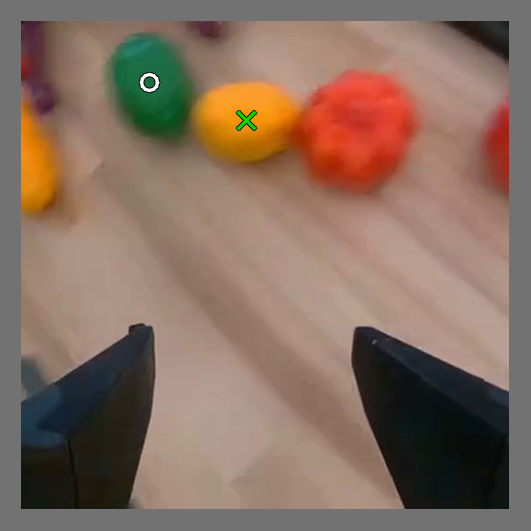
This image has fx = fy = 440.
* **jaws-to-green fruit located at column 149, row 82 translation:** Left: 6.3cm, up: 7.1cm, forward: 25.4cm.
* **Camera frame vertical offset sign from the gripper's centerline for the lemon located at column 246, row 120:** Up.
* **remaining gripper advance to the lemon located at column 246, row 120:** 22.1cm.
